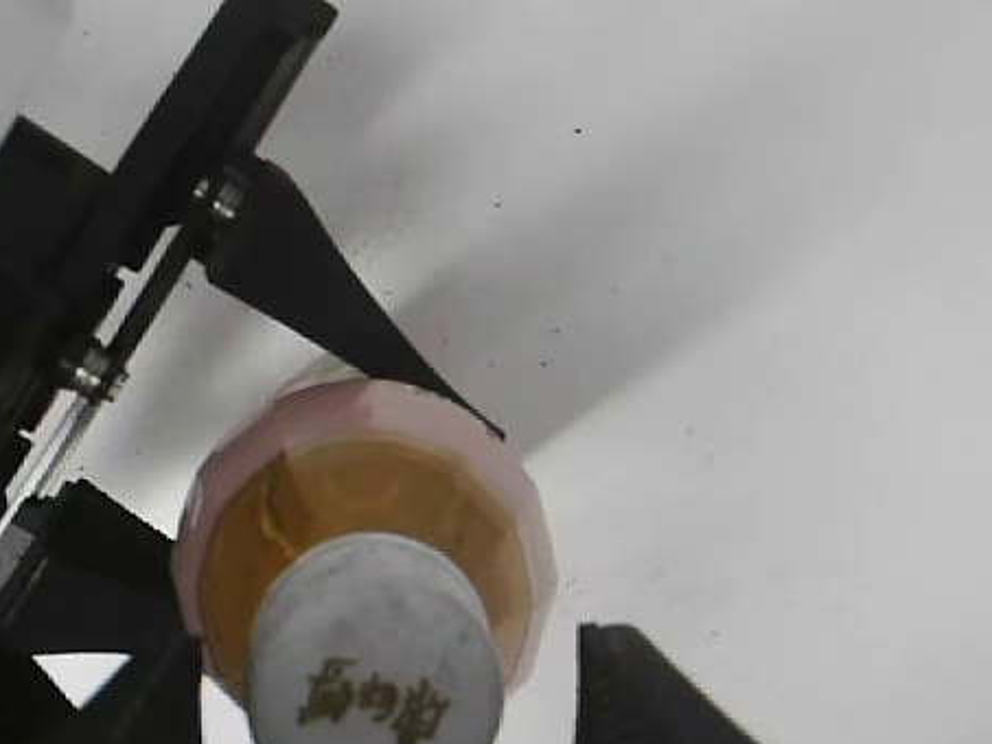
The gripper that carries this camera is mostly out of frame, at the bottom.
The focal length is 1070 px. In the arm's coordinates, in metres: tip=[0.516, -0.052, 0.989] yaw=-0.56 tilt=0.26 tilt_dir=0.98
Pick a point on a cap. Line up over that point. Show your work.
Cap: at (377, 683)
Where the gripper would land: (393, 710)
Gap right in the image ≈ -0.001 m
Gap up in the image ≈ 0.006 m
Image right, in the arm's axes = (cos(yaw), sin(yaw)) = (cos(-0.56), sin(-0.56)) = (0.847, -0.531)
Image up, in the arm's axes = (-sin(yaw), cos(yaw)) = (0.531, 0.847)
Move = gap right · image right + gap up · image up = -0.001 · (0.847, -0.531) + 0.006 · (0.531, 0.847) = (0.002, 0.006) m
New position = tip + move = (0.516, -0.052) + (0.002, 0.006) = (0.518, -0.046) m
Distance to move = √(0.002² + 0.006²) = 0.006 m
Lined up before the move (within 0.02 m)? 0.006 < 0.02, so yes
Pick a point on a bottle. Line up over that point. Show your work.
Bottle: at (366, 556)
Where the gripper would land: (393, 710)
Gap right in the image ≈ -0.002 m
Gap up in the image ≈ 0.019 m
Image right, in the arm's axes = (cos(yaw), sin(yaw)) = (cos(-0.56), sin(-0.56)) = (0.847, -0.531)
Image up, in the arm's axes = (-sin(yaw), cos(yaw)) = (0.531, 0.847)
Move = gap right · image right + gap up · image up = -0.002 · (0.847, -0.531) + 0.019 · (0.531, 0.847) = (0.008, 0.017) m
New position = tip + move = (0.516, -0.052) + (0.008, 0.017) = (0.524, -0.035) m
Distance to move = √(0.008² + 0.017²) = 0.019 m
Lined up before the move (within 0.02 m)? 0.019 < 0.02, so yes
